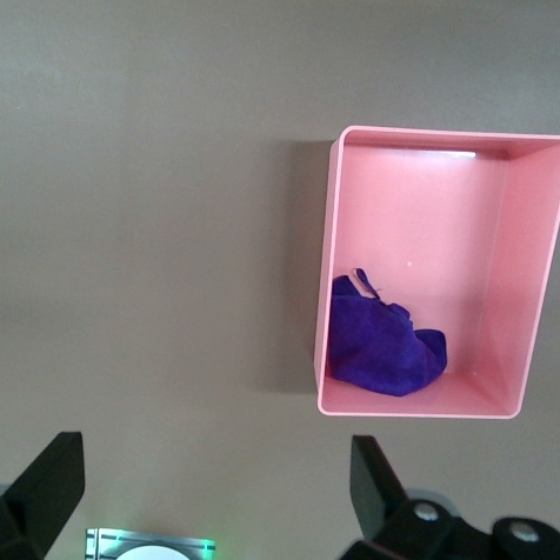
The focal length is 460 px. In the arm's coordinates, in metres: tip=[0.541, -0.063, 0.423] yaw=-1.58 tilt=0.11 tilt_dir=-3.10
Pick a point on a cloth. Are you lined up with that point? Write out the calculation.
Cloth: at (386, 351)
Where the gripper would land: (238, 250)
Error right in the image ≈ 0.181 m
Error up in the image ≈ -0.120 m
Image right, in the arm's axes = (cos(yaw), sin(yaw)) = (cos(-1.58), sin(-1.58)) = (-0.009, -1.000)
Image up, in the arm's axes = (-sin(yaw), cos(yaw)) = (1.000, -0.009)
Move = error right * image right + error up * image up = 0.181 * (-0.009, -1.000) + (-0.120) * (1.000, -0.009) = (-0.122, -0.180) m
Target = tip + move = (0.541, -0.063) + (-0.122, -0.180) = (0.419, -0.243) m
Distance to move = sqrt((-0.122)^2 + (-0.180)^2) = 0.217 m
Lined up (within 0.02 m)? 0.217 >= 0.02, so no
